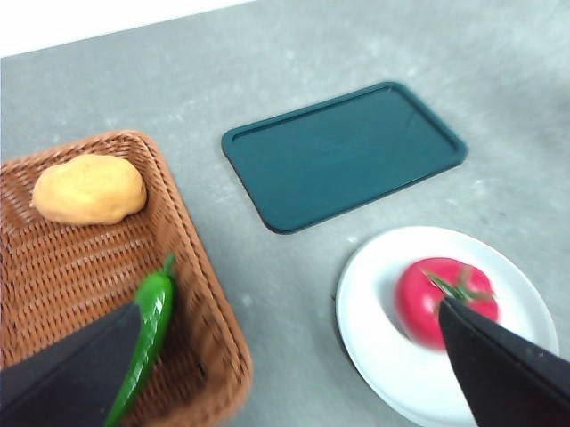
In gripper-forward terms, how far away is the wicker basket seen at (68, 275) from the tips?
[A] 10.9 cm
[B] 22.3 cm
B
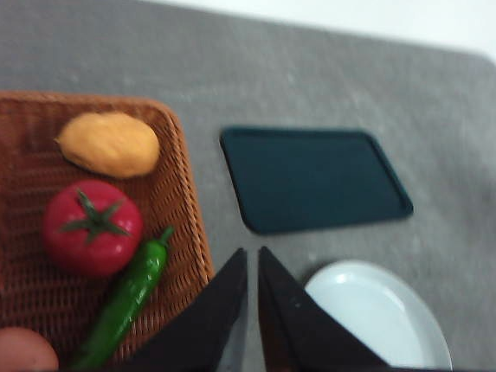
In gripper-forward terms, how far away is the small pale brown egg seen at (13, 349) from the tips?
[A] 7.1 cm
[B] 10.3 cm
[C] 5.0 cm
B
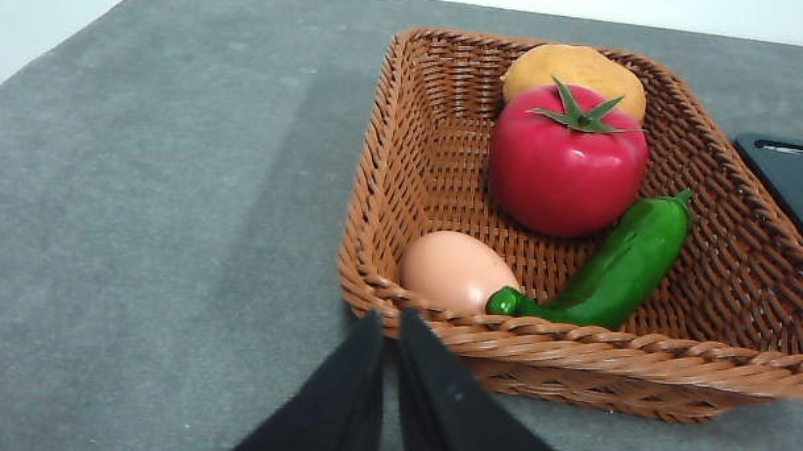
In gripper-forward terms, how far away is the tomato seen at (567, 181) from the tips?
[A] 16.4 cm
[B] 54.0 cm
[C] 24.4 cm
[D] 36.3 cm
A
